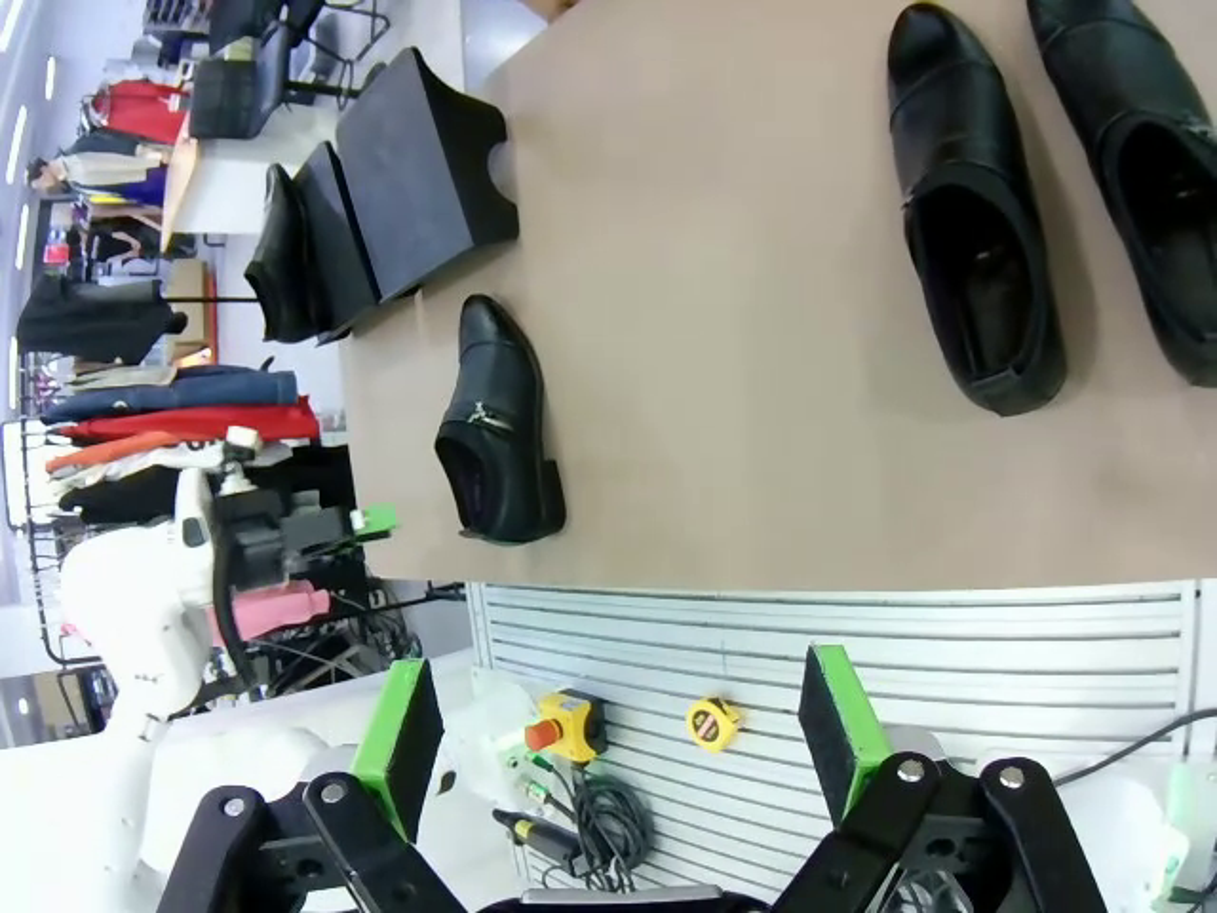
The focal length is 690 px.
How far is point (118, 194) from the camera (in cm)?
344.3
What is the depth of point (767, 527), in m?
0.52
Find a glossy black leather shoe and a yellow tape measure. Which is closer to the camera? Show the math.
Glossy black leather shoe: at (504, 484), depth ≈ 64.7 cm
Yellow tape measure: at (712, 721), depth ≈ 73.4 cm
Comparison: 64.7 < 73.4
Closer to the camera: glossy black leather shoe
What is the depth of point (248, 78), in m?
2.64
